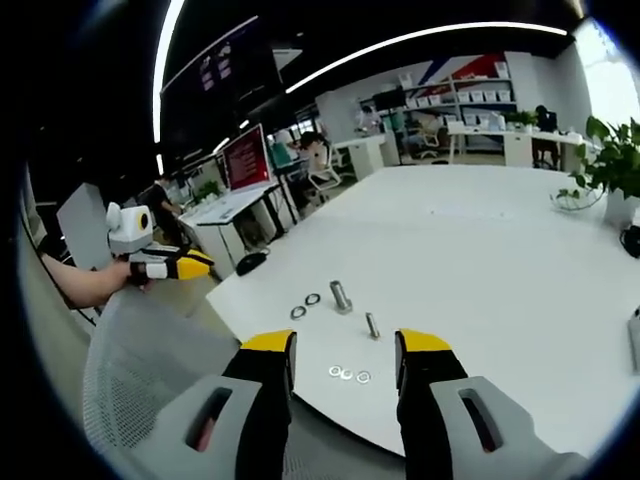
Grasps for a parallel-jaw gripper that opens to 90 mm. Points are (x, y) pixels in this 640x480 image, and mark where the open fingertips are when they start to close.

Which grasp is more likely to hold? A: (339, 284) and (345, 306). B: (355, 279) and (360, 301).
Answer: A

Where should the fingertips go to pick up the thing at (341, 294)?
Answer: [[325, 291], [354, 299]]

